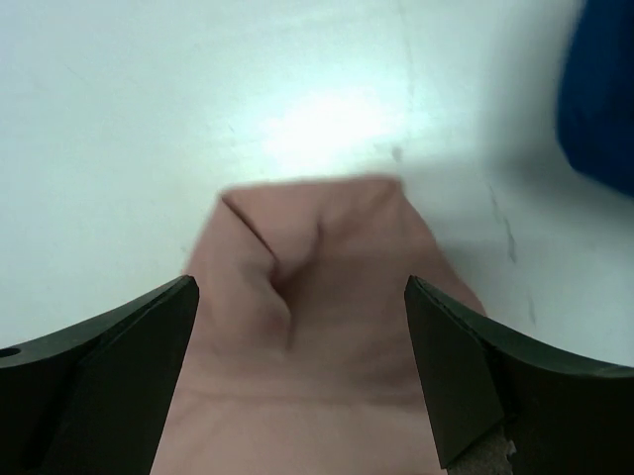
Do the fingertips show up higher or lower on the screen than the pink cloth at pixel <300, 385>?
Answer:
higher
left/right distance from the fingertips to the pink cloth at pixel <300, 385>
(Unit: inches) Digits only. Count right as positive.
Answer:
-0.1
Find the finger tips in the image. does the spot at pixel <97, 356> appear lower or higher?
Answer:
lower
